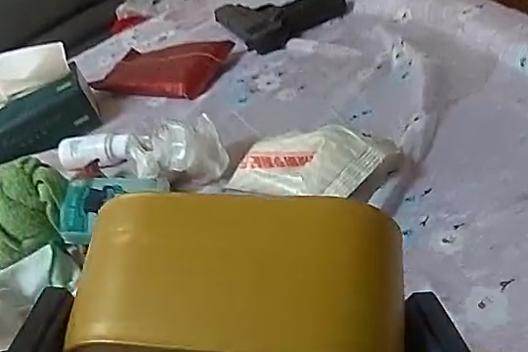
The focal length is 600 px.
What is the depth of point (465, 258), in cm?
29.7
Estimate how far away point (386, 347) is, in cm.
9.7
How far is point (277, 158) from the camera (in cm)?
39.7
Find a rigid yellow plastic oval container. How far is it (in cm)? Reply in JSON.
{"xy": [239, 318], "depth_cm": 9.7}
